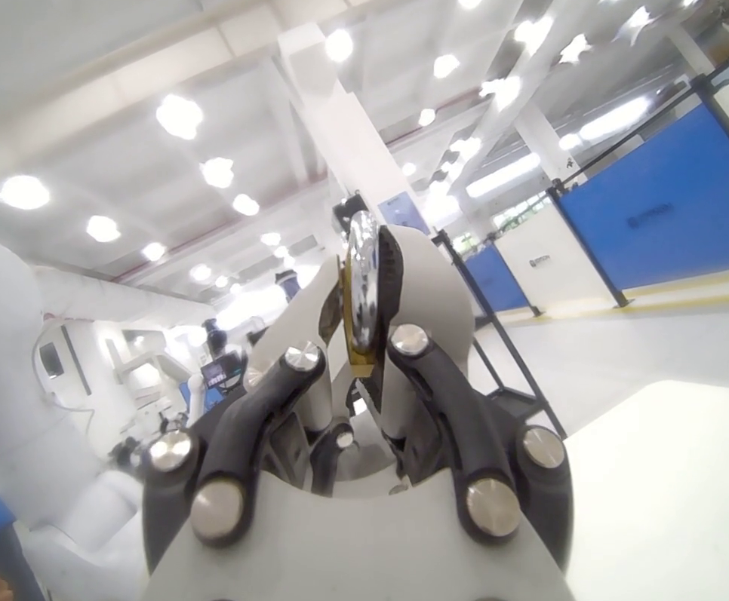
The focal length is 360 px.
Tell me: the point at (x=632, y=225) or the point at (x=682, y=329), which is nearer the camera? The point at (x=682, y=329).
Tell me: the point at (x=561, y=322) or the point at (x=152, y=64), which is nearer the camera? The point at (x=152, y=64).
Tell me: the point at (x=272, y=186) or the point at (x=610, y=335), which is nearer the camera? The point at (x=610, y=335).
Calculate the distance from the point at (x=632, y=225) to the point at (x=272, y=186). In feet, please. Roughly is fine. 14 ft.
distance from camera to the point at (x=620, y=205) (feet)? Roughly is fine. 8 ft.
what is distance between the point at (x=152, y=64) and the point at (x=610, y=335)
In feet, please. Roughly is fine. 13 ft.
